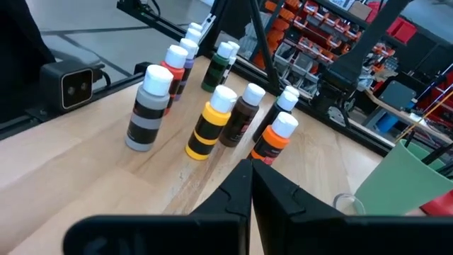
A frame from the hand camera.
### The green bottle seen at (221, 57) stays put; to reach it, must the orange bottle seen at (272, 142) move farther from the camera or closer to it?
Farther.

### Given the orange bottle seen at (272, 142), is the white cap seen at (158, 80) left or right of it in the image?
Left.

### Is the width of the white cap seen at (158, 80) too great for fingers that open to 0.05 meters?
No.

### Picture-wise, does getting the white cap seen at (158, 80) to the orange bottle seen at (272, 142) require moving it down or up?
Down.

